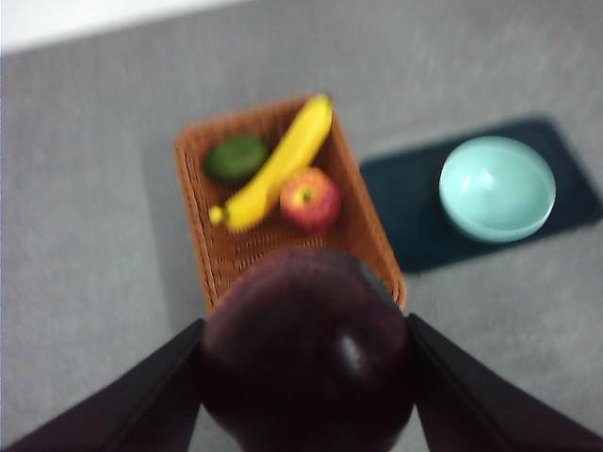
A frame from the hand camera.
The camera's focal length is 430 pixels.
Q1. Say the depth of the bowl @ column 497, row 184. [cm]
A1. 52.5 cm.

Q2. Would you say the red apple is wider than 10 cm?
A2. No.

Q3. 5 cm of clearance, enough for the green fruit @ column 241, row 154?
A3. No.

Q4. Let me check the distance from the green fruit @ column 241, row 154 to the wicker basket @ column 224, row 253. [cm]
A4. 11.6 cm.

